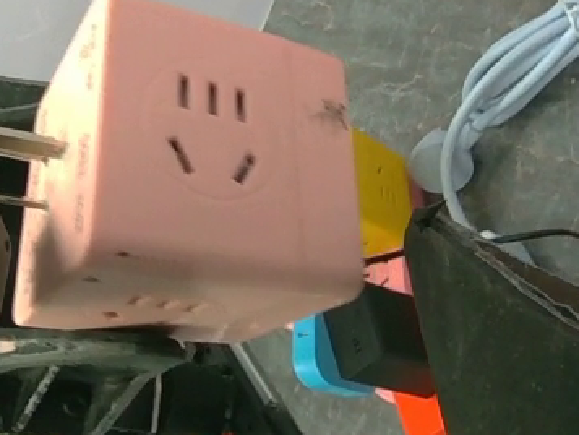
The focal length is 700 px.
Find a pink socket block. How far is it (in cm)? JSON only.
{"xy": [195, 234], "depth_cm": 12.7}
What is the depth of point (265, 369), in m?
0.562
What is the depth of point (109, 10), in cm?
13.9
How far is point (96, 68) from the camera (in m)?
0.134
